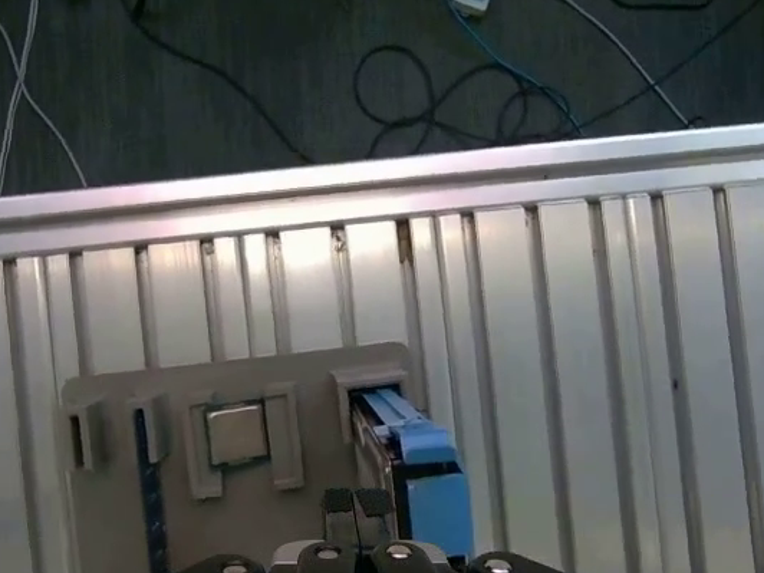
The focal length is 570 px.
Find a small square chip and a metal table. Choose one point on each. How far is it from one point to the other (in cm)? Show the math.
Small square chip: at (237, 435), depth ≈ 32.5 cm
Metal table: at (579, 362), depth ≈ 35.0 cm
Gap in the image plane ≈ 21.1 cm
Depth gap = 35.0 − 32.5 = 2.5 cm
Straight-line distance = √(gap in the image plane² + depth gap²) = √(21.1² + 2.5²) = 21.2 cm
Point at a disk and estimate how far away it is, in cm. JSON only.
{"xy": [420, 470], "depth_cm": 18.9}
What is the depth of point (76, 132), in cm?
118.2
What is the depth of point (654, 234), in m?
0.352
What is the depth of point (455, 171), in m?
0.348
